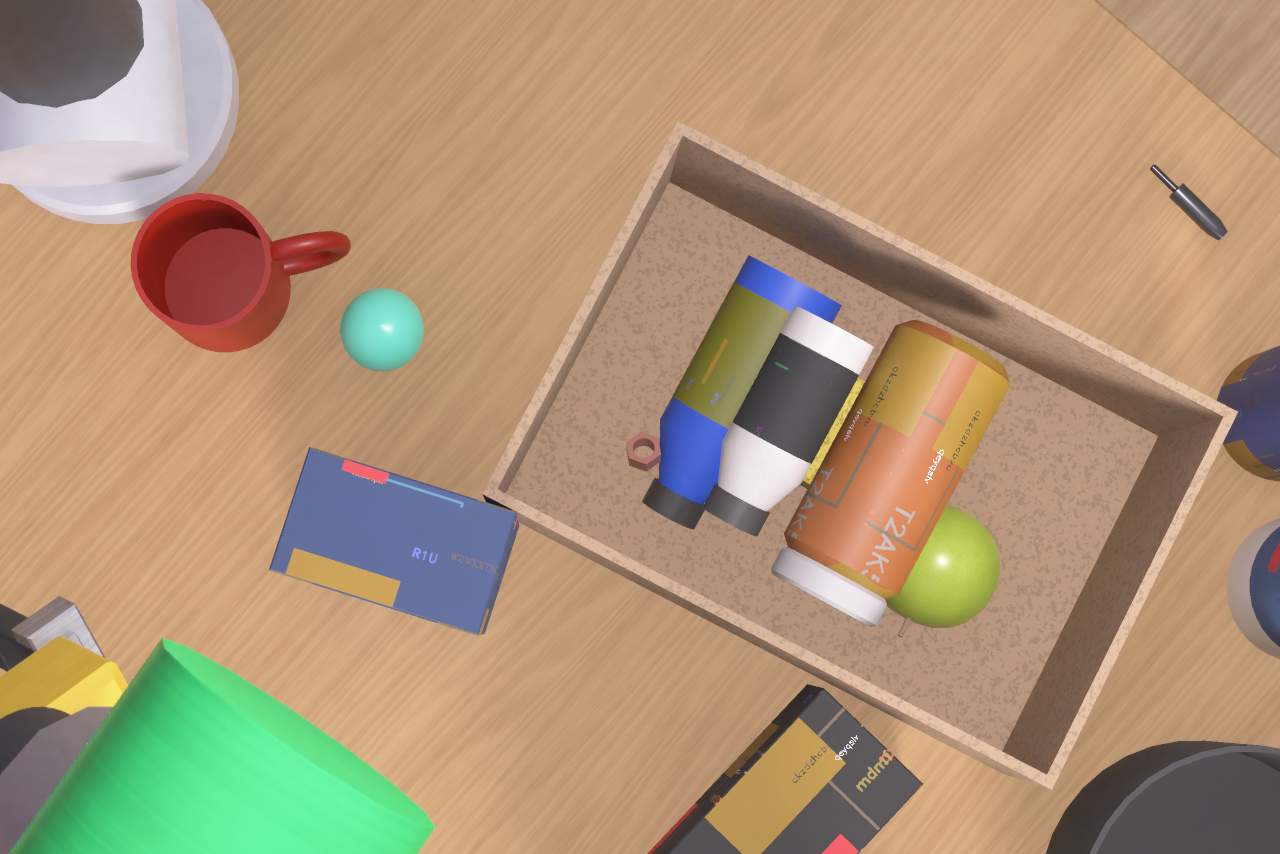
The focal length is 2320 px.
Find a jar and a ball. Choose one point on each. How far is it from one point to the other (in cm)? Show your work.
Jar: at (891, 470), depth ≈ 109.0 cm
Ball: at (381, 329), depth ≈ 116.5 cm
Gap in the image plane ≈ 25.8 cm
Depth gap = 116.5 − 109.0 = 7.5 cm
Distance = √(gap in the image plane² + depth gap²) = √(25.8² + 7.5²) = 26.9 cm
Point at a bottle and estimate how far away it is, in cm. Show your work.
Pixel: (723, 385)
Edge pixels: (665, 516), (795, 280)
Size in pixels = √((795 − 665)² + (516 − 280)²) = 269 px
Physical size ≈ 13.3 cm
Distance = focal length × physical size / size in pixels = 2320 × 13.3 / 269 = 114.7 cm
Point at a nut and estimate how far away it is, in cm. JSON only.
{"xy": [647, 442], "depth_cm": 115.5}
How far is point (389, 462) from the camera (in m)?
1.20
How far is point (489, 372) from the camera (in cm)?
120.9
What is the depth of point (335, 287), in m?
1.21
